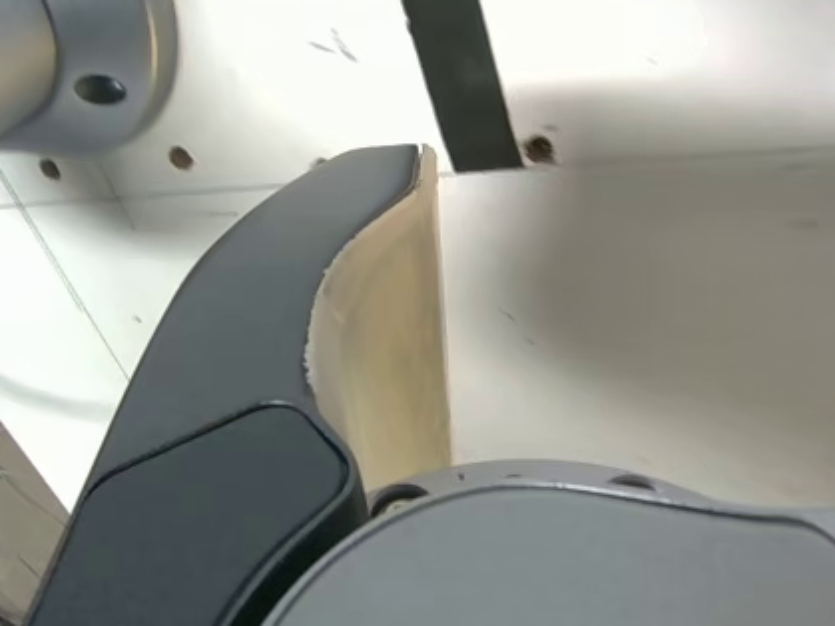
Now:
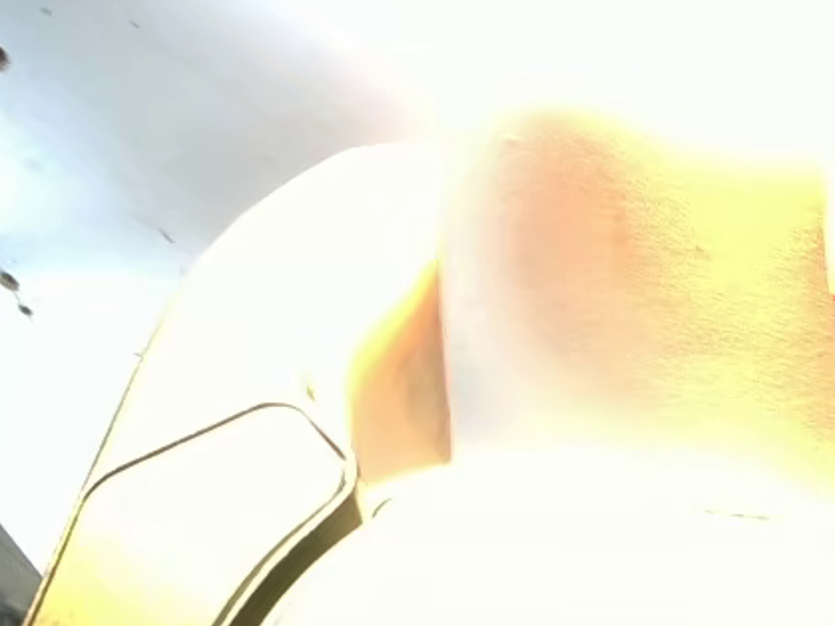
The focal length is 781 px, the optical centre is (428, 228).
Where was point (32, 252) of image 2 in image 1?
hidden
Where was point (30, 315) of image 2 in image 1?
hidden
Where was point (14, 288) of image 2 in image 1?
hidden
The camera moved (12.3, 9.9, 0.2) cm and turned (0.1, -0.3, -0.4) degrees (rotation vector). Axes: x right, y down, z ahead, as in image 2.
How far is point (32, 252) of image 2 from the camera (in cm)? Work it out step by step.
Match in image 1: hidden, so can't triangulate
Depth ≈ 32.2 cm
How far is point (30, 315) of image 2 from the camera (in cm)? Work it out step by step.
Match in image 1: hidden, so can't triangulate
Depth ≈ 35.0 cm
